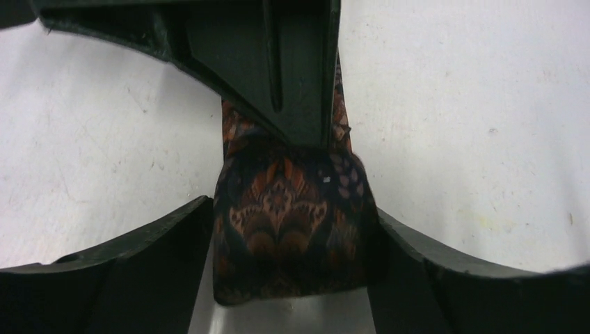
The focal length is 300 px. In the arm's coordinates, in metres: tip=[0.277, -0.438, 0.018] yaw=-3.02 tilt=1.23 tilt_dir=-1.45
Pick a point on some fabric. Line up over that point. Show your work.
Fabric: pixel (296, 209)
Spot straight below the gripper: (283, 204)
Offset right in the image: about 0.005 m
Offset up in the image: about -0.013 m
Image right, in the arm's axes = (cos(yaw), sin(yaw)) = (cos(-3.02), sin(-3.02)) = (-0.993, -0.121)
Image up, in the arm's axes = (-sin(yaw), cos(yaw)) = (0.121, -0.993)
Move = offset right * image right + offset up * image up = 0.005 * (-0.993, -0.121) + (-0.013) * (0.121, -0.993) = (-0.007, 0.012) m
New position = tip + move = (0.277, -0.438) + (-0.007, 0.012) = (0.270, -0.426) m
Length of the move = sqrt((-0.007)^2 + 0.012^2) = 0.014 m
Already lined up (within 0.02 m)? 0.014 < 0.02, so yes
